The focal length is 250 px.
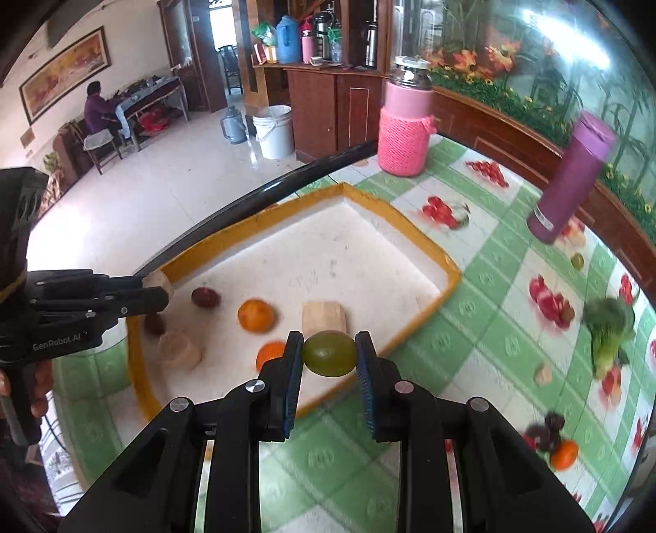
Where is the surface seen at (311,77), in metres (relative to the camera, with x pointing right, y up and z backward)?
(-0.078, 1.088, -1.086)

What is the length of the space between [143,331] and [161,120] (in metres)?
4.11

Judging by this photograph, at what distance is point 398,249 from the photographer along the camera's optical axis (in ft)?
0.89

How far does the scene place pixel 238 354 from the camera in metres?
0.21

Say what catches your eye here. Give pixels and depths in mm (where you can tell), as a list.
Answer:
- doorway (224, 49)
- pale tiled floor (135, 205): 1604 mm
- white bucket (273, 131): 1563 mm
- framed painting (64, 74)

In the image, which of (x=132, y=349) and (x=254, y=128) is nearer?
(x=132, y=349)

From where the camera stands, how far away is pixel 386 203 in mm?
254

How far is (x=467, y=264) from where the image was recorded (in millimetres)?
263

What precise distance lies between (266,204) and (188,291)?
0.15 meters

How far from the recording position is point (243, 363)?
207mm

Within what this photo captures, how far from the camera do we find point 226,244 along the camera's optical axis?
259 millimetres

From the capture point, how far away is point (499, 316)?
0.22 m

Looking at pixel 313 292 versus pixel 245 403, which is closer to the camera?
pixel 245 403

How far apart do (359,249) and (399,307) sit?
0.08m

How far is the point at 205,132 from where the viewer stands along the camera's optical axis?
7.566 feet

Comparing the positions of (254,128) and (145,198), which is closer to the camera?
(145,198)

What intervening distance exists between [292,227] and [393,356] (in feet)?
0.60

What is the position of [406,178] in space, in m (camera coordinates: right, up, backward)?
(0.125, 0.148, -0.359)
